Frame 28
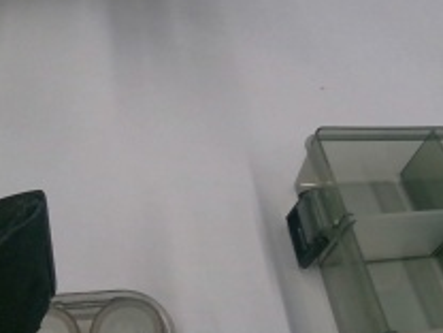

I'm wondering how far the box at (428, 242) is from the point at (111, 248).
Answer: 14.6 centimeters
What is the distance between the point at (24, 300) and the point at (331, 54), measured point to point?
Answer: 28.8 centimeters
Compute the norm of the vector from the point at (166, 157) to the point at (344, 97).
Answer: 12.6 centimeters
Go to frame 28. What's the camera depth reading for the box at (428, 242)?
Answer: 21.3 centimeters
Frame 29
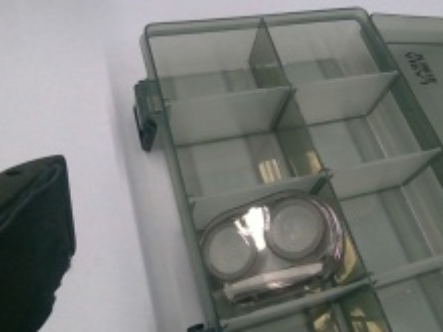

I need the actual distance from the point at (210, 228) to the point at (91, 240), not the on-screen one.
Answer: 6.0 centimeters
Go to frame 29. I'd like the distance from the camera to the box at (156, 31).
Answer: 21.9 centimeters
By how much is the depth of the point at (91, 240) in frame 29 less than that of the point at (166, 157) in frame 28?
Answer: 3.5 centimeters
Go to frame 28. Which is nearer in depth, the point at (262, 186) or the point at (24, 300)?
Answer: The point at (24, 300)
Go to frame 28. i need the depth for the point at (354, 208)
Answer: 24.1 centimeters
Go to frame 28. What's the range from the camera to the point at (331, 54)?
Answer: 32.3 centimeters
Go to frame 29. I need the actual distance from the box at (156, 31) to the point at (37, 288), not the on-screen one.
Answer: 16.6 centimeters
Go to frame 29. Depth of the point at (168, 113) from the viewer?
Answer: 19.8 centimeters
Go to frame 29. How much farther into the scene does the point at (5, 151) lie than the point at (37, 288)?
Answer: 14.3 centimeters
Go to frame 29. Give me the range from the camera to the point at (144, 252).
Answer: 21.0 centimeters
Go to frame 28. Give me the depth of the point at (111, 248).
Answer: 20.6 centimeters
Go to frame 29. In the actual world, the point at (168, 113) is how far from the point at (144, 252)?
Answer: 6.6 centimeters
